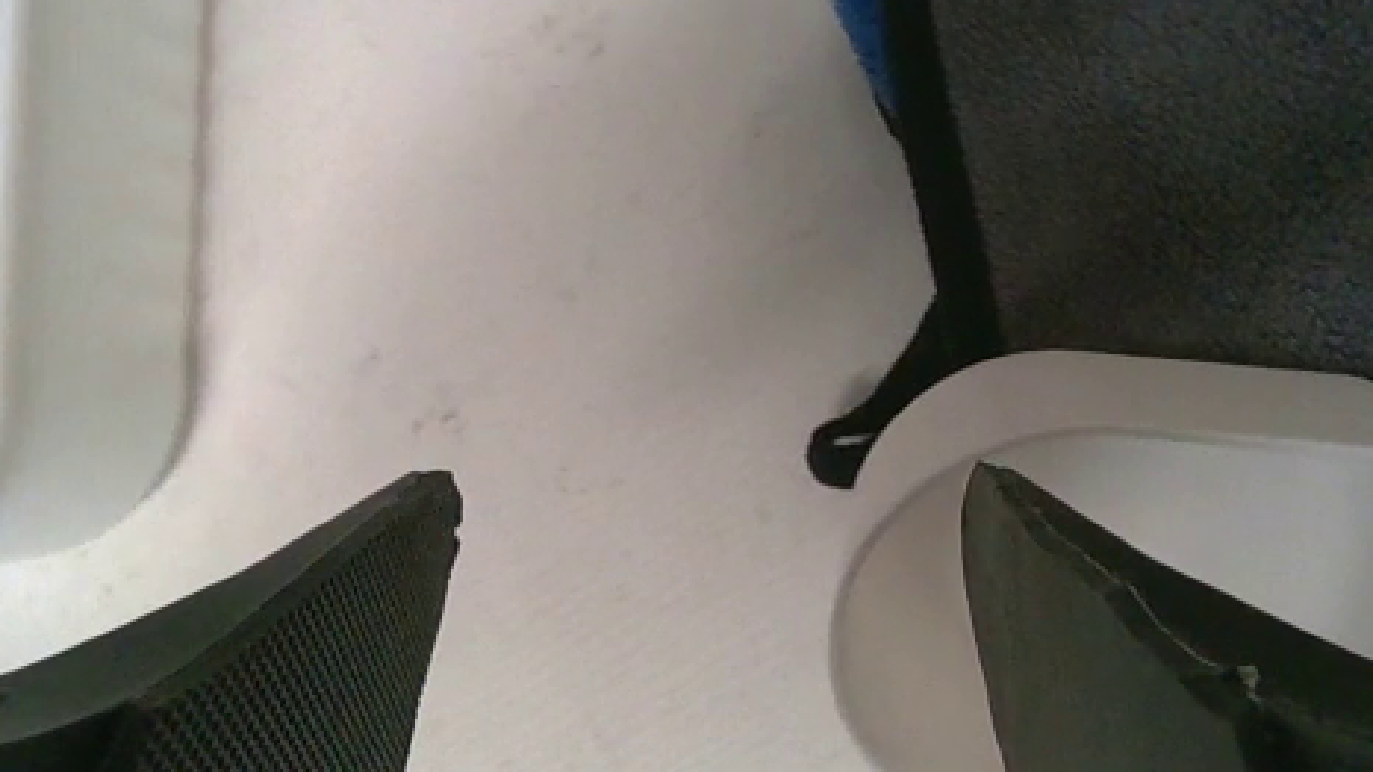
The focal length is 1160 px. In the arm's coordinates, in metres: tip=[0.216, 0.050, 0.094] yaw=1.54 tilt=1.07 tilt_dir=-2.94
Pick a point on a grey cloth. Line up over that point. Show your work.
Grey cloth: at (1268, 27)
Where the gripper would land: (830, 515)
Offset right in the image ≈ 0.076 m
Offset up in the image ≈ 0.068 m
Image right, in the arm's axes = (cos(yaw), sin(yaw)) = (cos(1.54), sin(1.54)) = (0.031, 1.000)
Image up, in the arm's axes = (-sin(yaw), cos(yaw)) = (-1.000, 0.031)
Move = offset right × image right + offset up × image up = 0.076 × (0.031, 1.000) + 0.068 × (-1.000, 0.031) = (-0.066, 0.078) m
New position = tip + move = (0.216, 0.050) + (-0.066, 0.078) = (0.150, 0.128) m
Length of the move = √((-0.066)² + 0.078²) = 0.102 m
Lined up to begin with (within 0.02 m)? 0.102 ≥ 0.02, so no
